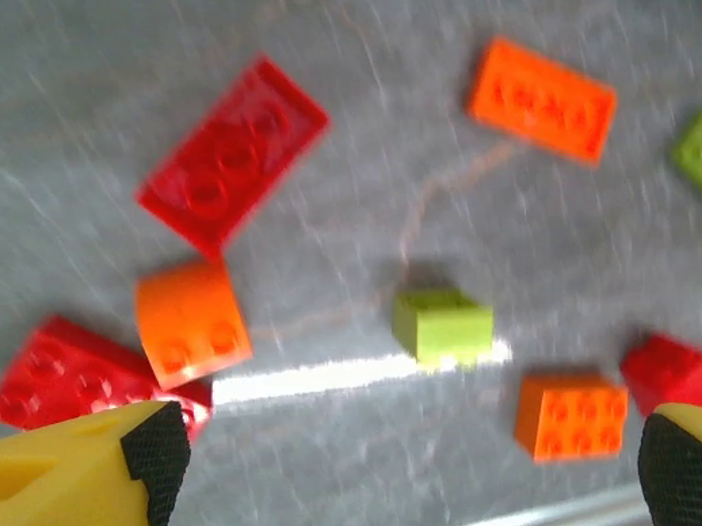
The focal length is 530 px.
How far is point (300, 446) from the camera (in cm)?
22.4
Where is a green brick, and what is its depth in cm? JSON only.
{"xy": [443, 323], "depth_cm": 20.2}
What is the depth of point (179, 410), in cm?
9.2
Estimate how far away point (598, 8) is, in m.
0.240
